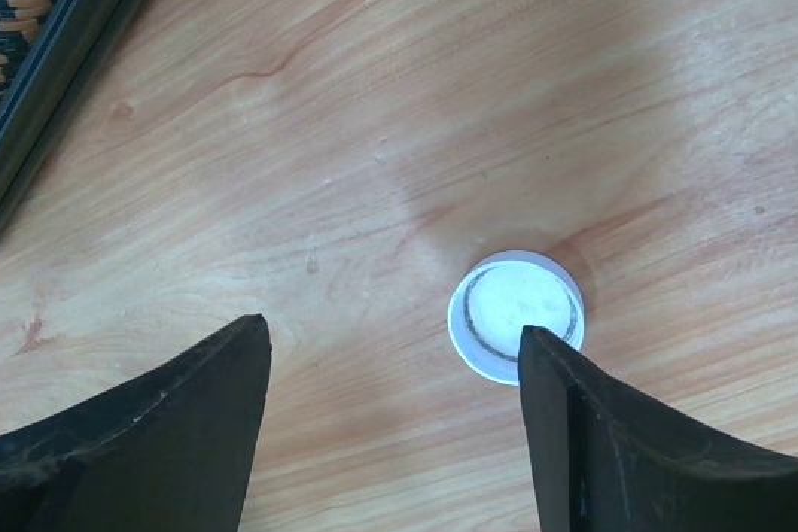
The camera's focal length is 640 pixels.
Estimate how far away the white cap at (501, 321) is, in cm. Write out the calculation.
Real size: about 4.1 cm
Edge pixels: (455, 349), (572, 280)
Size in the image = sqrt((572 - 455)^2 + (349 - 280)^2) = 136 px
Distance = focal length * real size / size in the image = 640 * 4.1 / 136 = 19.3 cm
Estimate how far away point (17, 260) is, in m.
0.253
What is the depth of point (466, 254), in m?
0.197
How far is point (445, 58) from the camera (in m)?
0.181
